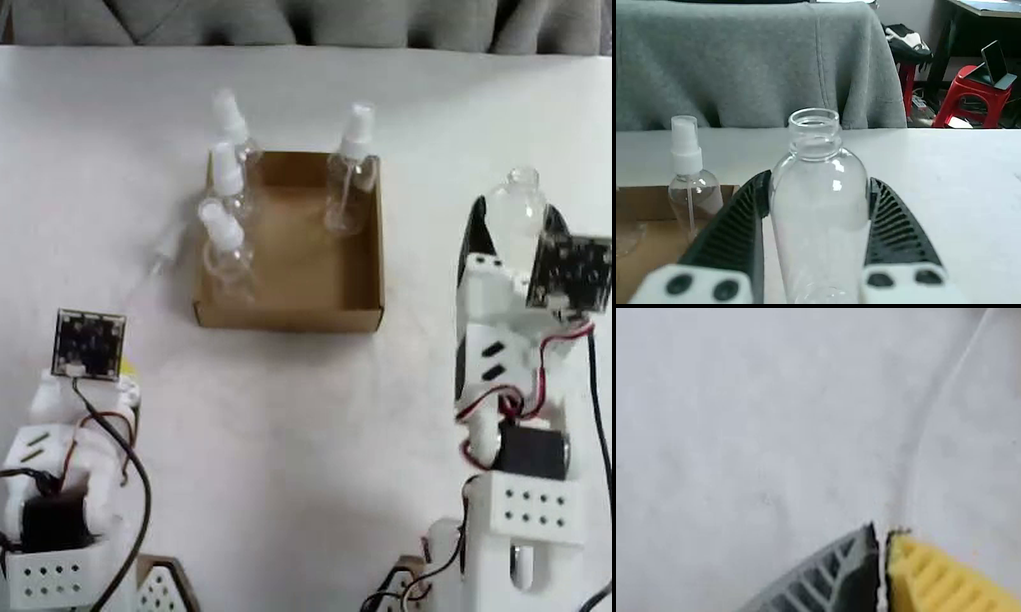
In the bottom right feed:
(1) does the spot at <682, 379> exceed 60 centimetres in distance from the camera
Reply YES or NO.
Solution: NO.
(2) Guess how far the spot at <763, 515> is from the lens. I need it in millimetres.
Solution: The camera is 206 millimetres from the spot at <763, 515>.
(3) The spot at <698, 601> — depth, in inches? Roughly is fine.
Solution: Depth: 8 inches.
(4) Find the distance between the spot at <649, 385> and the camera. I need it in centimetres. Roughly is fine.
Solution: Close to 24 centimetres.
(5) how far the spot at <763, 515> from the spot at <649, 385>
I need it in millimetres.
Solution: Estimated: 66 millimetres.
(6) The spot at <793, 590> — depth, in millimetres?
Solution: Close to 118 millimetres.
